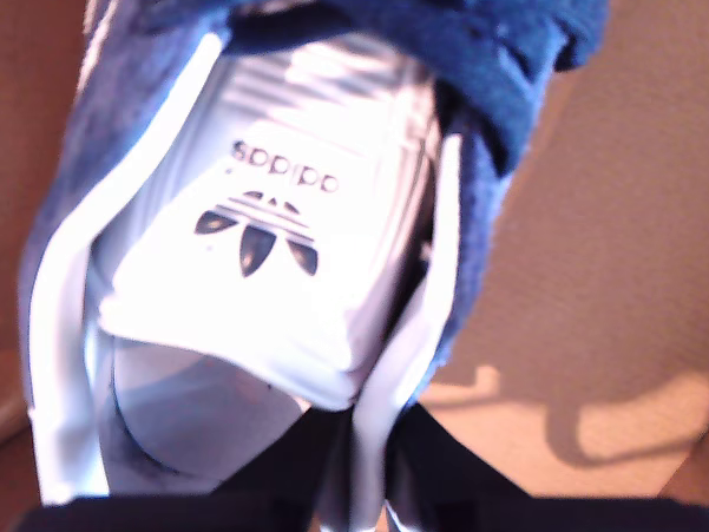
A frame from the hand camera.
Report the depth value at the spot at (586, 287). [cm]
17.3 cm.
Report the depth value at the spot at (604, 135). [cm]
16.1 cm.
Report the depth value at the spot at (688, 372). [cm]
17.5 cm.
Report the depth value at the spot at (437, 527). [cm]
7.1 cm.
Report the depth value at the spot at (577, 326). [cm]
17.6 cm.
